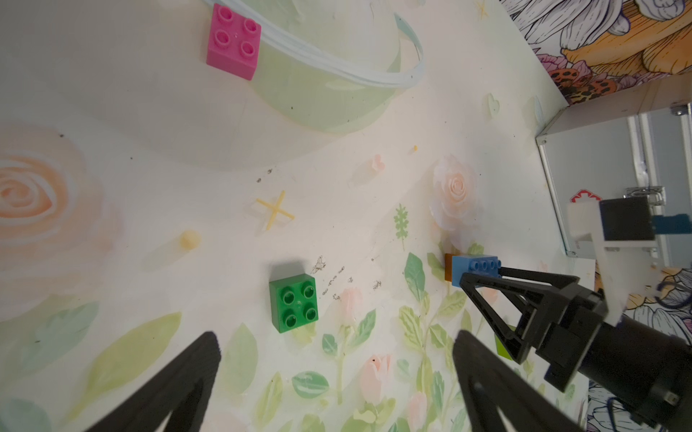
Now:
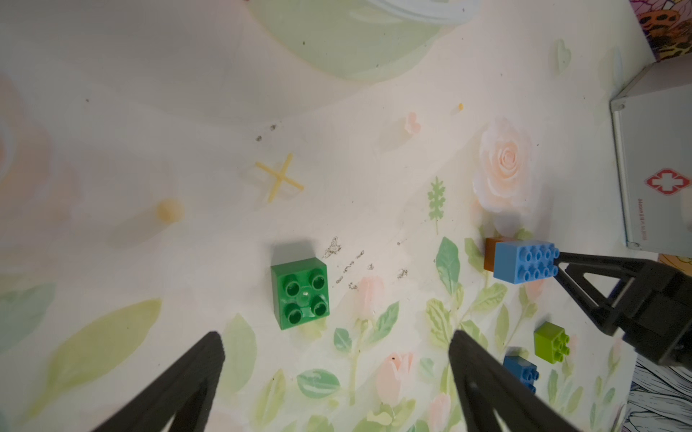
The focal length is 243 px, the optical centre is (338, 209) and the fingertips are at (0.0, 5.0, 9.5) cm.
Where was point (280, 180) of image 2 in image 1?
[275, 212]
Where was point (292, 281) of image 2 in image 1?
[288, 291]
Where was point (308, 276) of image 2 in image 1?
[301, 287]
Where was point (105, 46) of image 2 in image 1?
[145, 116]
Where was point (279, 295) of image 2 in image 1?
[278, 303]
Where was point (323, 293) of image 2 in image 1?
[313, 301]
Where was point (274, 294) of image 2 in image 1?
[273, 305]
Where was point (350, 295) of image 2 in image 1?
[334, 304]
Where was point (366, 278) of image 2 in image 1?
[347, 289]
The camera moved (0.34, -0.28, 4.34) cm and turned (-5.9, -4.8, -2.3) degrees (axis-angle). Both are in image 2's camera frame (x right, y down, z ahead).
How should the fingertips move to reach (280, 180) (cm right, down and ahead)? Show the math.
In image 1: (275, 212)
Lens distortion: small
Corrected for the turn = (275, 212) rotated by (5.9, 4.8, 2.3) degrees = (297, 185)
Parallax in x = 297 - 280 = 17 px
Pixels from centre = 297 - 338 = -41 px
Depth = (focal length × move right - pixels from centre × move ahead) / parallax = (243 × 0.34 - (-41) × 4.34) / 17 = (82.62 - (-177.94)) / 17 = 260.56 / 17 = 15.3 cm
Right of the camera = (x - centre x) × depth / focal length = (280 - 338) × 15.3 / 243 = -3.7 cm
Down from the camera = (y - centre y) × depth / focal length = (180 - 209) × 15.3 / 243 = -1.8 cm
Offset = (right, down, depth) - fingertips = (-3.7, -1.8, 15.3) - (0.0, 5.0, 9.5) = (-3.7, -6.8, 5.8) cm
Between the fingers? no
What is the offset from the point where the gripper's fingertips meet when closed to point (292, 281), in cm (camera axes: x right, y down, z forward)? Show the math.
In image 1: (288, 291)
Lens distortion: small
Corrected for the turn = (288, 291) rotated by (5.9, 4.8, 2.3) degrees = (307, 261)
Parallax in y = 261 - 281 = -20 px
Pixels from centre = 261 - 209 = 52 px
Depth = (focal length × move down - pixels from centre × move ahead) / parallax = (243 × (-0.28) - 52 × 4.34) / (-20) = (-68.04 - 225.68) / (-20) = -293.72 / (-20) = 14.7 cm
Right of the camera ≈ -2.8 cm
Down from the camera ≈ 4.1 cm
Offset = (right, down, depth) - fingertips = (-2.8, 4.1, 14.7) - (0.0, 5.0, 9.5) = (-2.8, -0.9, 5.2) cm
Between the fingers? no
